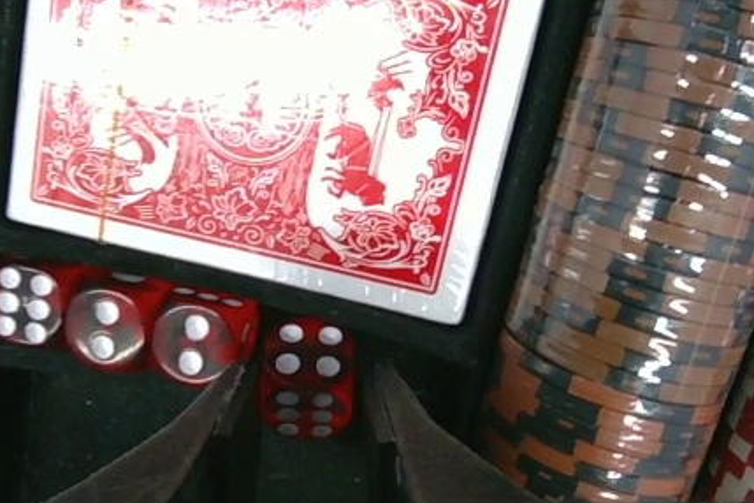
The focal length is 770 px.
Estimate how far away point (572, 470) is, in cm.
12.4
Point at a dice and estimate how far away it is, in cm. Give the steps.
Location: (204, 329)
Endpoints: (153, 329), (251, 348)
Apparent span = √((251 − 153)² + (348 − 329)²) = 100 px
True span ≈ 1.9 cm
Depth = focal length × true span / apparent span = 770 × 1.9 / 100 = 14.6 cm
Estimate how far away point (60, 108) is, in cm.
14.2
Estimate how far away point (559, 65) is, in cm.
12.9
